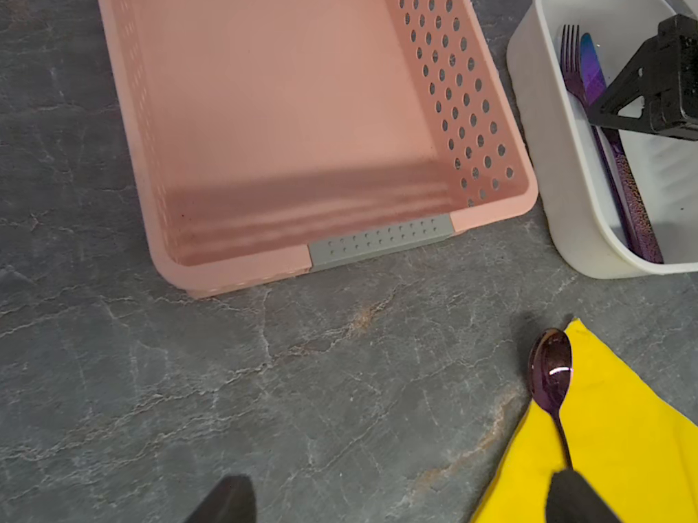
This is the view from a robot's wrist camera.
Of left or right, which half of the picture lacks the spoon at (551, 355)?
Left.

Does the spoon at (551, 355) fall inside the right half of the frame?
Yes.

